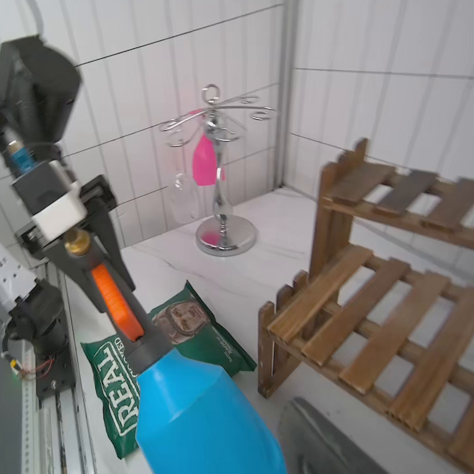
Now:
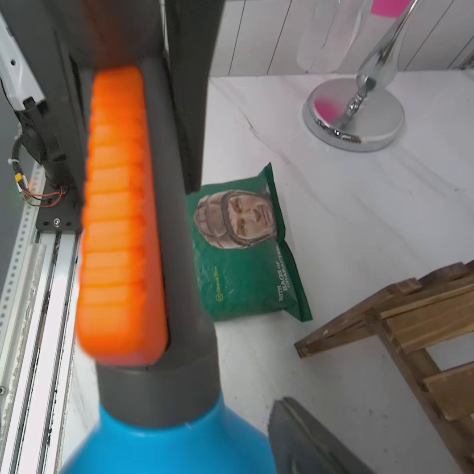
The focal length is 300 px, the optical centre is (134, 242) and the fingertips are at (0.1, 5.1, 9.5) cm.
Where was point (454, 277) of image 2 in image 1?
[288, 293]
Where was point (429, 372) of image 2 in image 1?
[302, 345]
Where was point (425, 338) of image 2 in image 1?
[292, 330]
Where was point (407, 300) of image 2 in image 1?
[276, 315]
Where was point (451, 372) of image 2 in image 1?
[311, 340]
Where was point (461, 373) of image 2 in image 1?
[316, 338]
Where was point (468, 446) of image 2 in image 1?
[337, 373]
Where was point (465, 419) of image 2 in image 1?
[329, 361]
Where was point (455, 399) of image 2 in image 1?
[319, 352]
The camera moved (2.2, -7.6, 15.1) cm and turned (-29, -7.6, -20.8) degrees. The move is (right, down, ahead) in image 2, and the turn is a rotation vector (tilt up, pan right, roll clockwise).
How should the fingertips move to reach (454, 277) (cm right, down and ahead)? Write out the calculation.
In image 1: (288, 293)
Lens distortion: small
Without the rotation = (288, 293) rotated by (29, 7.6, 20.8) degrees = (339, 203)
Shift in x = 339 − 454 = -115 px
Pixels from centre = 339 − 134 = 205 px
Depth = (focal length × move right − pixels from centre × move ahead) ÷ shift = (300 × 2.2 − 205 × 15.1) ÷ (-115) = (660 − 3095.5) ÷ (-115) = -2435.5 ÷ (-115) = 21.2 cm
Right of the camera ≈ 22.7 cm
Down from the camera ≈ 2.3 cm
Offset = (right, down, depth) − fingertips = (22.7, 2.3, 21.2) − (0.1, 5.1, 9.5) = (22.6, -2.8, 11.7) cm
Would closing now pinch that exact spot? no
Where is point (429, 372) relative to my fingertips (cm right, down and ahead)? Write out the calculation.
In image 1: (302, 345)
Lens distortion: small
Without the rotation = (302, 345) rotated by (29, 7.6, 20.8) degrees = (319, 253)
Shift in y = 253 − 372 = -119 px
Pixels from centre = 253 − 242 = 11 px
Depth = (focal length × move down − pixels from centre × move ahead) ÷ shift = (300 × (-7.6) − 11 × 15.1) ÷ (-119) = (-2280 − 166.1) ÷ (-119) = -2446.1 ÷ (-119) = 20.6 cm
Right of the camera ≈ 20.3 cm
Down from the camera ≈ 8.4 cm
Offset = (right, down, depth) − fingertips = (20.3, 8.4, 20.6) − (0.1, 5.1, 9.5) = (20.2, 3.3, 11.1) cm
Would closing now pinch that exact spot? no
